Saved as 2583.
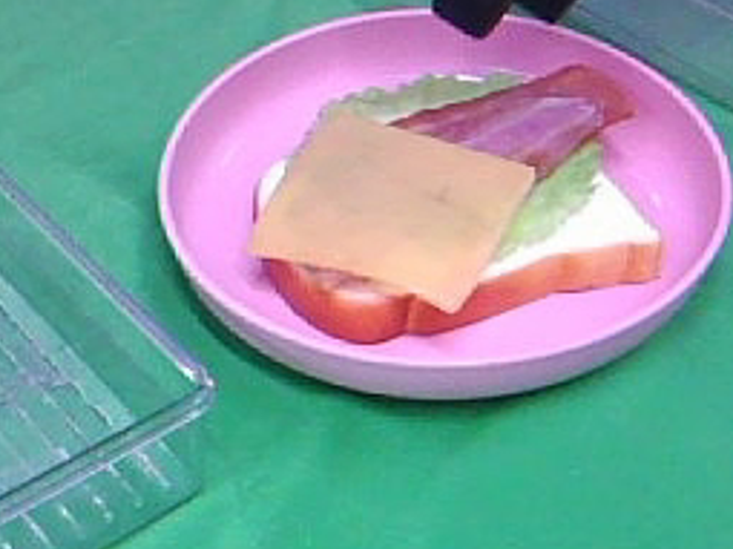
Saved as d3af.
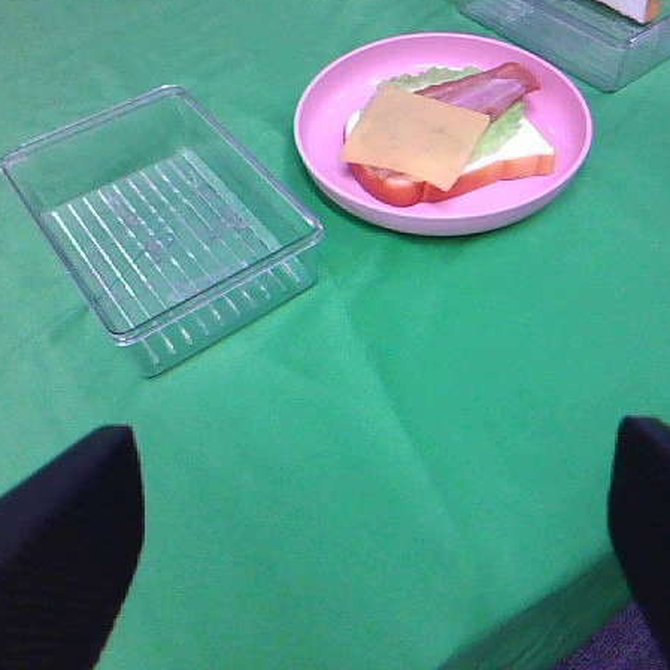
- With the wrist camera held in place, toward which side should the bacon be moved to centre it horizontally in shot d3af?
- Left
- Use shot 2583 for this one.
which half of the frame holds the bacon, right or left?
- Right
